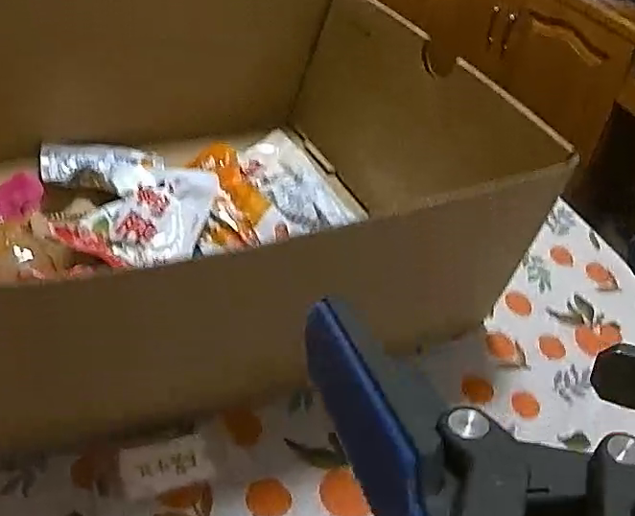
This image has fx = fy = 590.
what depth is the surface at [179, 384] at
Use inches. It's roughly 8.8 in from the lens.
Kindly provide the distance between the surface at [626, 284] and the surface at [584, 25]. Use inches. roughly 43.1 in
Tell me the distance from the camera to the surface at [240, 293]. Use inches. About 7.6 in from the camera.
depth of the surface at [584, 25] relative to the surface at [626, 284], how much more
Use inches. 33.3 in more distance.
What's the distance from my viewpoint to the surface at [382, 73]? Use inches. 14.9 in from the camera.
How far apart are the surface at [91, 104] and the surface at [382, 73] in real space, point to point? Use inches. That's roughly 7.7 in.
